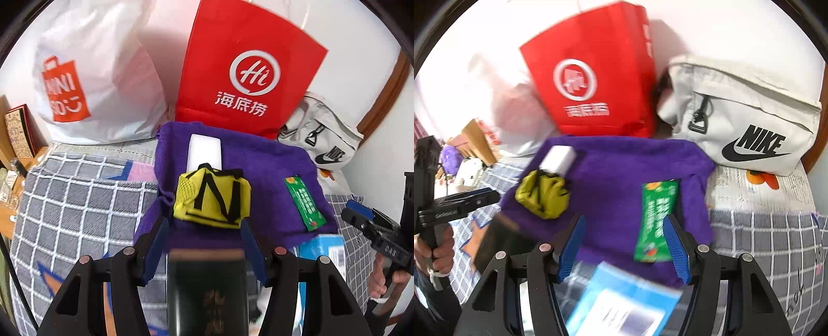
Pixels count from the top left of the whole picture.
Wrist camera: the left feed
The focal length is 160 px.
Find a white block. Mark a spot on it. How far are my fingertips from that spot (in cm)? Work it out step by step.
Where the fingertips would meet: pixel (204, 221), depth ≈ 13.1 cm
White block: pixel (204, 152), depth ≈ 24.3 cm
Ahead = object depth − fingertip depth = 24.3 − 13.1 = 11.2 cm
Right of the fingertips ≈ 0.1 cm
Down from the fingertips ≈ -7.6 cm
Total distance = √(ahead² + right² + down²) = √(11.2² + 0.1² + (-7.6)²) = 13.5 cm
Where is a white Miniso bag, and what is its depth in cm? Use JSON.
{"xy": [90, 77], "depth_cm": 11.5}
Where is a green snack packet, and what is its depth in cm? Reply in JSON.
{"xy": [304, 203], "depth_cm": 28.2}
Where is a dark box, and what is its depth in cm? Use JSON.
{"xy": [207, 289], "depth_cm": 12.0}
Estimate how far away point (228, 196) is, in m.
0.214
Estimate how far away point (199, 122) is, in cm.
27.3
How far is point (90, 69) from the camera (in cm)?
10.6
